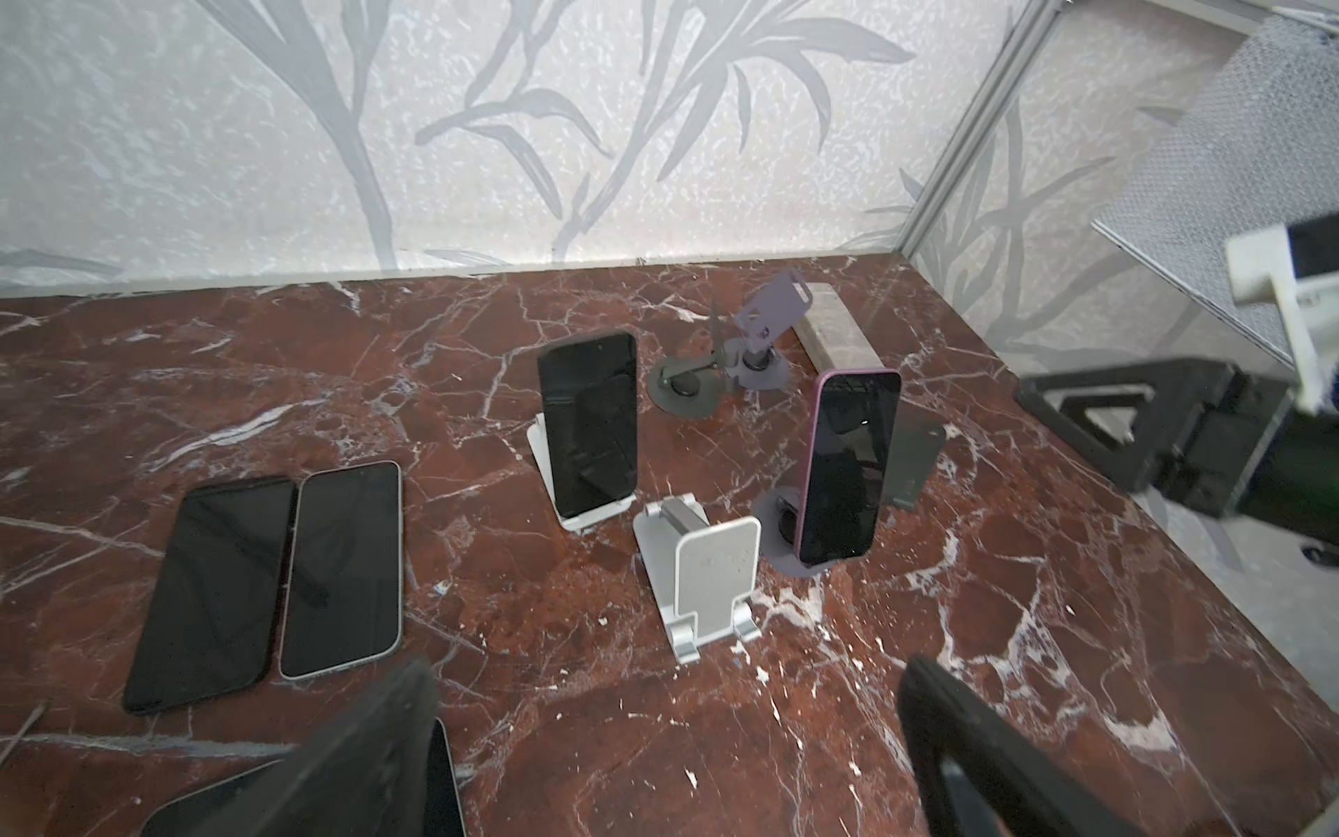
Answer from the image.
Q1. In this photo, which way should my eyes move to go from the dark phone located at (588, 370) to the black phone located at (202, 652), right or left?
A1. Left

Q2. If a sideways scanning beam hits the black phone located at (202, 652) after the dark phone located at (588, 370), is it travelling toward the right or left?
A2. Left

